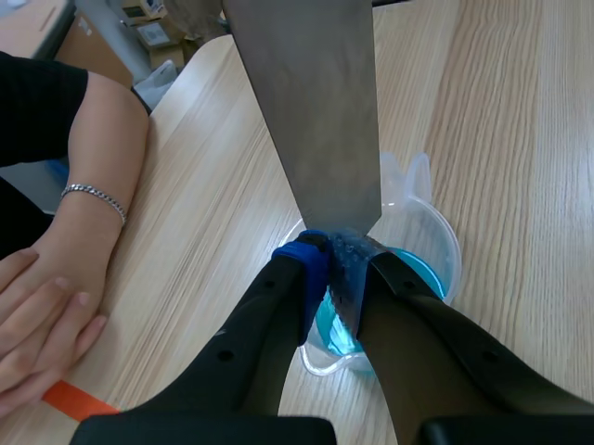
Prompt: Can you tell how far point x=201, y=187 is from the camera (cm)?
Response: Roughly 38.7 cm from the viewpoint.

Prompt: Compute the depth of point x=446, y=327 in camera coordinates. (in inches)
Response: I'd estimate 2.8 in.

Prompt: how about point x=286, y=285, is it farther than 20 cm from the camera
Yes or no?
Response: No.

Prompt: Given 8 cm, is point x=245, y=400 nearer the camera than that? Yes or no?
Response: Yes.

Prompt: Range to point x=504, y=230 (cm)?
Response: Estimated at 25.0 cm.

